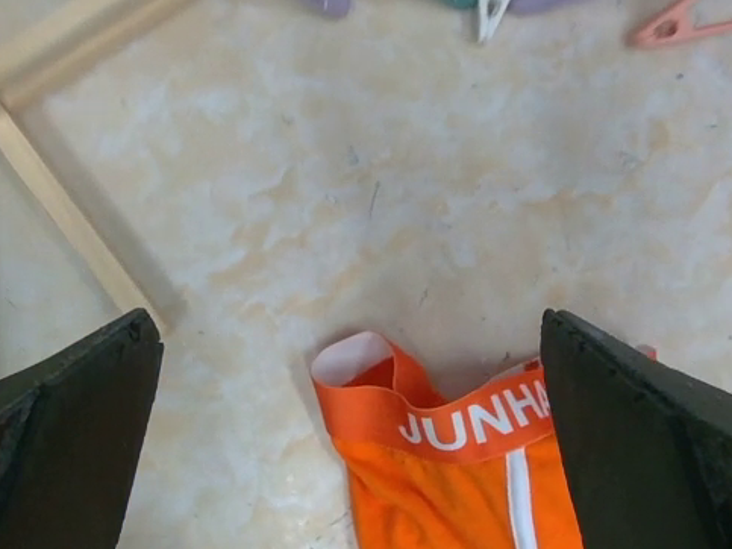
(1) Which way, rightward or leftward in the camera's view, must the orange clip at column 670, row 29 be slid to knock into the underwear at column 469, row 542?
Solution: leftward
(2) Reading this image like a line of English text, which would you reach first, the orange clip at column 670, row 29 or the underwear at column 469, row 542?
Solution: the underwear
